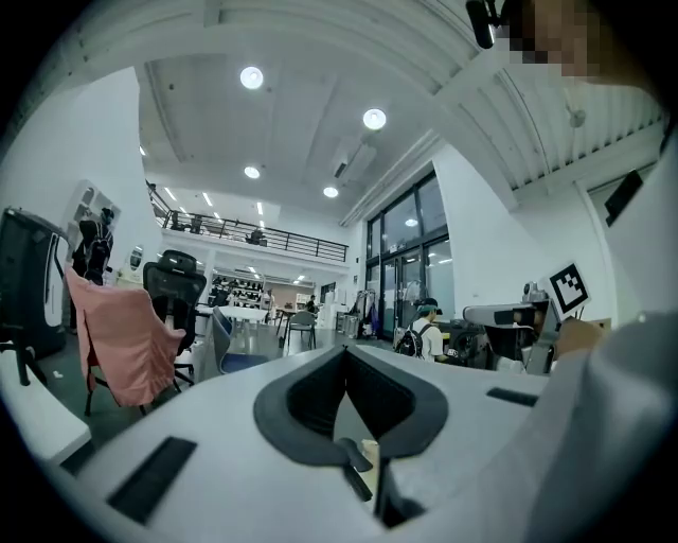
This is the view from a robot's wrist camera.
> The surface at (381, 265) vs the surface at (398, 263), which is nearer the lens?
surface at (398, 263)
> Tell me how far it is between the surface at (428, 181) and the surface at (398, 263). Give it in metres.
2.39
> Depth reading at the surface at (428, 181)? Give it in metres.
3.68
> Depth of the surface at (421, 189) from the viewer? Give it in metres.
3.92
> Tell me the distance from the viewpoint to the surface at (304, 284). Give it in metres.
6.69
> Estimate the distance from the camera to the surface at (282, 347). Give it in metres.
2.77
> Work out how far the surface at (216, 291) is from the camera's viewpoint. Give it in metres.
4.45
